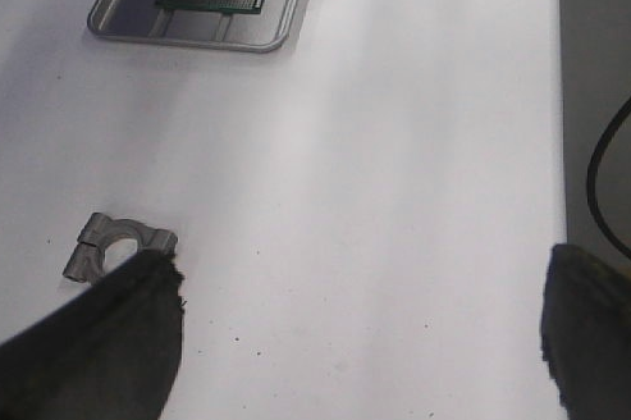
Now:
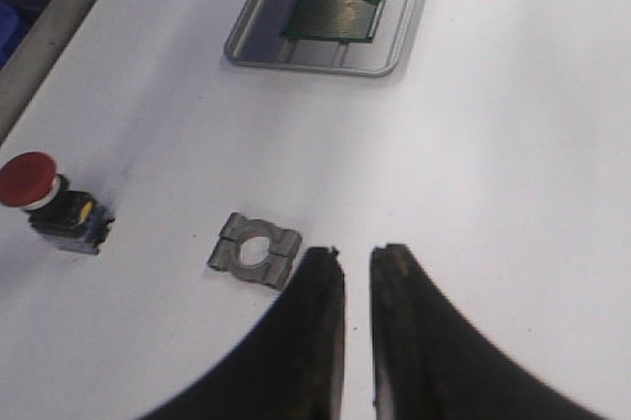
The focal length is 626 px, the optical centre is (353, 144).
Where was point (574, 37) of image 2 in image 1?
[473, 10]
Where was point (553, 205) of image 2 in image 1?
[453, 191]
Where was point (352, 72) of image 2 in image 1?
[237, 47]
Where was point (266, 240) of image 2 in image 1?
[135, 242]
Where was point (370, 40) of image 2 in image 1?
[257, 11]
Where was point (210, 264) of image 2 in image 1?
[66, 274]
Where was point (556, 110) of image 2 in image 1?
[455, 88]
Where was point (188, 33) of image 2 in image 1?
[45, 3]
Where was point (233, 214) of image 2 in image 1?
[95, 214]
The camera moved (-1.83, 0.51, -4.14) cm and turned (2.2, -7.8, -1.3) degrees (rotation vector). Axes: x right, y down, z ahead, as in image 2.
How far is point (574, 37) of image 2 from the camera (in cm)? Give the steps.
Match in image 1: (473, 10)
Lens distortion: small
With the camera's turn undone = (473, 10) rotated by (-2.2, 7.8, 1.3) degrees = (566, 34)
Parallax in x = 566 - 574 = -8 px, too small to triangulate
Estimated depth ≈ 46.4 cm
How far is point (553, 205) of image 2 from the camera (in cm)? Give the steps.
Match in image 1: (453, 191)
Lens distortion: small
With the camera's turn undone = (453, 191) rotated by (-2.2, 7.8, 1.3) degrees = (542, 221)
Parallax in y = 221 - 205 = 16 px
Pixels from centre = 221 - 144 = 77 px
Depth = (focal length * move down - pixels from centre * move ahead) / parallax = (626 * 0.51 - 77 * (-4.14)) / 16 = (319.26 - (-318.78)) / 16 = 638.04 / 16 = 39.9 cm
